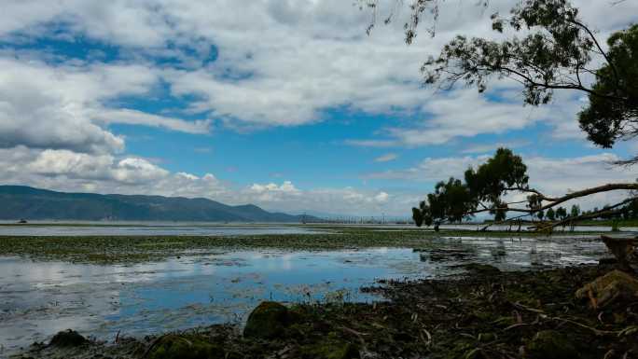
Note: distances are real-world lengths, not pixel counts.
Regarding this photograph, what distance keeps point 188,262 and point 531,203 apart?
24.6 metres

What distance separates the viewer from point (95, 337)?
38.8ft

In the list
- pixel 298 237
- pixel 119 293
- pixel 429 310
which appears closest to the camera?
pixel 429 310

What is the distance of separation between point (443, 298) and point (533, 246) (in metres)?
40.2

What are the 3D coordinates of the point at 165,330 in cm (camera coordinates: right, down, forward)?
(-463, 456, 1266)

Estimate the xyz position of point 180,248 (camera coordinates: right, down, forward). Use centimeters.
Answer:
(-1493, 744, 4519)

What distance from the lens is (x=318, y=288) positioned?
20266 mm

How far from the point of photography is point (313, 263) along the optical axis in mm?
31500

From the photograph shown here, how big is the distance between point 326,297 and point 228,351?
843 centimetres

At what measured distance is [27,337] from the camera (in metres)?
12.0

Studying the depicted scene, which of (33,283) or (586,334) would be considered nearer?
(586,334)

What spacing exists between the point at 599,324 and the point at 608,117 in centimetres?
1822

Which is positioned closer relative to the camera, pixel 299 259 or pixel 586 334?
pixel 586 334

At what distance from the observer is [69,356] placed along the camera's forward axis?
33.4ft

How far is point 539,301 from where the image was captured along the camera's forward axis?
13219 mm

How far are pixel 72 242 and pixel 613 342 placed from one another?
55.9 meters

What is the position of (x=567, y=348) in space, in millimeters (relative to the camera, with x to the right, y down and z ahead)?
(5095, 3461, 8594)

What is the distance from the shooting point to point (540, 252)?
135 ft

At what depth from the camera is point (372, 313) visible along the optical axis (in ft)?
44.9

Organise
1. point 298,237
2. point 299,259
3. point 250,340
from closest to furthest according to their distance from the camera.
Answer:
1. point 250,340
2. point 299,259
3. point 298,237

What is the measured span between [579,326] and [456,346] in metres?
3.50

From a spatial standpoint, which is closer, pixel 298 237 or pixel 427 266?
pixel 427 266

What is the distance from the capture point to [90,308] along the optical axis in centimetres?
1579
